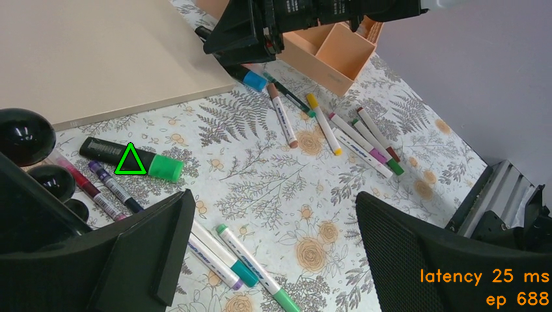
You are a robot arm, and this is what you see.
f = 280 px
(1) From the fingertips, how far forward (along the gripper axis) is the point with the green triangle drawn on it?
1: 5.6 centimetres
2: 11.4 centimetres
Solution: 2
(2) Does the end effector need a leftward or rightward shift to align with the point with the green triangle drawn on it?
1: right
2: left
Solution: 2
